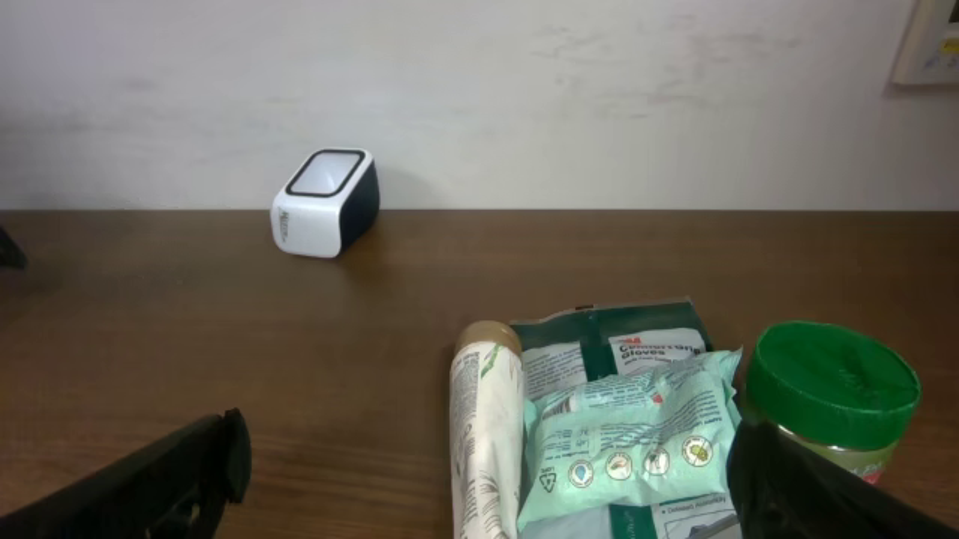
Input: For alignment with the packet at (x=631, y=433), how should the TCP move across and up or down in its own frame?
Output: Right 7.6 cm, down 10.2 cm
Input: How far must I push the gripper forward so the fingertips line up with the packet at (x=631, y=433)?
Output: Approx. 11.2 cm
